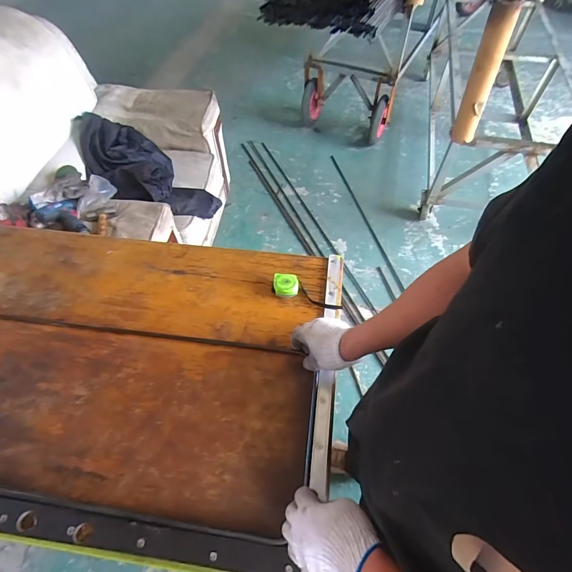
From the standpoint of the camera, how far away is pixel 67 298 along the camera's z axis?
0.82 meters

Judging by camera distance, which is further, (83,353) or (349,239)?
(349,239)

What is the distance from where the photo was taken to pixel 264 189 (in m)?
2.07

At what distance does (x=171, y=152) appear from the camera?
1.70m

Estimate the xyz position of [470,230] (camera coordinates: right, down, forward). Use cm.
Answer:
(102.4, -30.8, 189.2)

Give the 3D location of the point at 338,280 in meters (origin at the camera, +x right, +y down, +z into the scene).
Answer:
(0.123, -0.014, 0.805)

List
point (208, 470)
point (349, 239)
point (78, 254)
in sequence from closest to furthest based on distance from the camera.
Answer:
point (208, 470) < point (78, 254) < point (349, 239)

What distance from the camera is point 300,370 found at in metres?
0.70

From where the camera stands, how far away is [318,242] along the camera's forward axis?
1.85 meters

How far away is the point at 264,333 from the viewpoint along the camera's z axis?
746mm

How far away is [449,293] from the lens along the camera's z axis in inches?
17.97

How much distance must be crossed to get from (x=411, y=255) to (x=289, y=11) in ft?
4.04

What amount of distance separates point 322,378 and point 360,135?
2.11 meters

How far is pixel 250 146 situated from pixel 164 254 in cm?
165.4

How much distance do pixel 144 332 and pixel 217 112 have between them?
1350mm

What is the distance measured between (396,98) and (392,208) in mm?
1007

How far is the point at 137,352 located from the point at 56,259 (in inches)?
14.08

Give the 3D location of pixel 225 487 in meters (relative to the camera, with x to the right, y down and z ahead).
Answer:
(-0.105, 0.351, 0.592)

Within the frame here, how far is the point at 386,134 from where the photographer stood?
7.420ft

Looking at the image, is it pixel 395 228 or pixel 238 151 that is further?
pixel 238 151

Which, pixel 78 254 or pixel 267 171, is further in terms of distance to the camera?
pixel 267 171

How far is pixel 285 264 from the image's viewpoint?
2.754 feet

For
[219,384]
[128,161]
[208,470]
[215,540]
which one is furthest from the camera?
[128,161]
